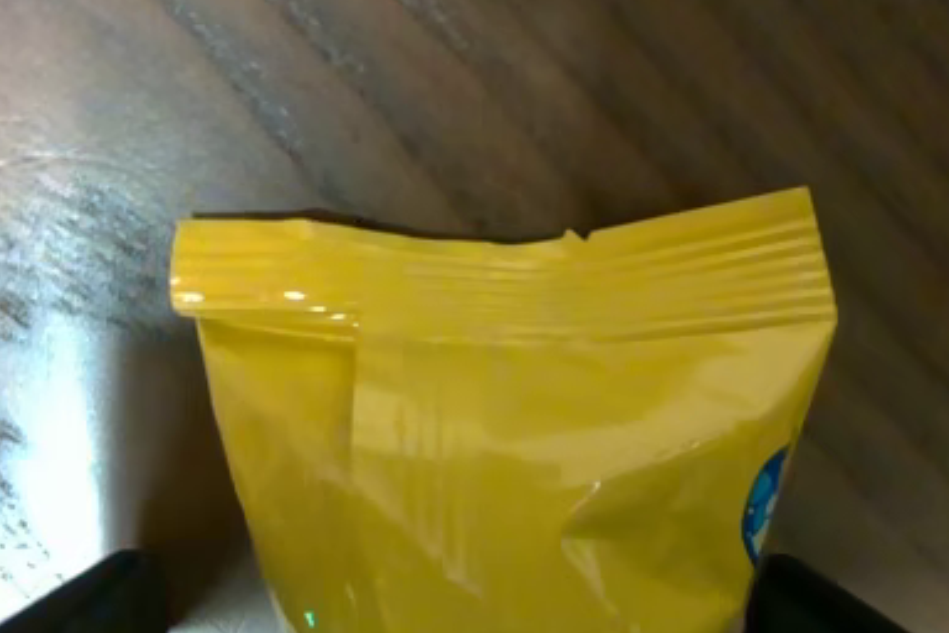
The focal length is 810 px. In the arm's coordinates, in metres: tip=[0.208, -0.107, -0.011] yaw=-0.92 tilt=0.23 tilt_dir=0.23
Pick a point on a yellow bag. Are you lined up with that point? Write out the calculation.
Yellow bag: at (510, 411)
Where the gripper would land: (440, 596)
Offset right in the picture ≈ 0.004 m
Offset up in the picture ≈ 0.030 m
Picture right, in the arm's axes = (cos(yaw), sin(yaw)) = (cos(-0.92), sin(-0.92)) = (0.606, -0.796)
Picture up, in the arm's axes = (-sin(yaw), cos(yaw)) = (0.796, 0.606)
Move = offset right × picture right + offset up × picture up = 0.004 × (0.606, -0.796) + 0.030 × (0.796, 0.606) = (0.026, 0.015) m
New position = tip + move = (0.208, -0.107) + (0.026, 0.015) = (0.234, -0.092) m
Distance to move = √(0.026² + 0.015²) = 0.030 m
Lined up (within 0.02 m)? 0.030 ≥ 0.02, so no
